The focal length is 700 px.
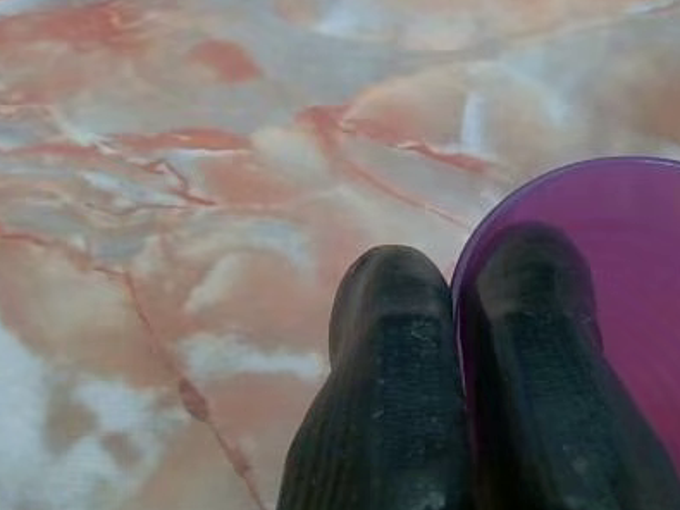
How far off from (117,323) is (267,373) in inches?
1.69

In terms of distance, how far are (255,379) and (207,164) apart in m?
0.076

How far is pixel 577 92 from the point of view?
10.14 inches

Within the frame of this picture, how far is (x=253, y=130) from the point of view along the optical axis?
0.775 feet

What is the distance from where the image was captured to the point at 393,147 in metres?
0.236

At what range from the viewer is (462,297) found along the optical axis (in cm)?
9.7

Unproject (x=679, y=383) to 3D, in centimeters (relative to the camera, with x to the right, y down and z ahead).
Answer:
(6.6, 2.5, 13.1)

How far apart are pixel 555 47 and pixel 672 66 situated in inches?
1.91

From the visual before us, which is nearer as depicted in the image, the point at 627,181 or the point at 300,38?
the point at 627,181

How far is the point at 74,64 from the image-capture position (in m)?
0.250

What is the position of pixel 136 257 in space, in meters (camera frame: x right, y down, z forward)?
(-0.058, 0.001, 0.206)

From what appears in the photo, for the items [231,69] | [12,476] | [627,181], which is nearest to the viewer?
[627,181]

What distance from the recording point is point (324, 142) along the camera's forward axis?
0.771ft

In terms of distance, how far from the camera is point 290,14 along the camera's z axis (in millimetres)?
272

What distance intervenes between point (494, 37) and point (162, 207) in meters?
0.147

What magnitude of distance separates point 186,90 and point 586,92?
0.480 ft

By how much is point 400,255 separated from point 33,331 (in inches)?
5.10

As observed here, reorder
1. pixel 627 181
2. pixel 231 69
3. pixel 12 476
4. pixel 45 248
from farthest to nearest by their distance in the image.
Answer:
pixel 231 69 > pixel 45 248 > pixel 12 476 > pixel 627 181

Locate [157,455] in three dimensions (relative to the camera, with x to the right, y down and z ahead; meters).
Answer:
(-0.044, 0.049, 0.174)

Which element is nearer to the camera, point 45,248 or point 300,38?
point 45,248

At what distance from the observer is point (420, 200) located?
0.223 meters

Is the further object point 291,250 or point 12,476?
point 291,250

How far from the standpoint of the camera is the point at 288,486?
0.065m
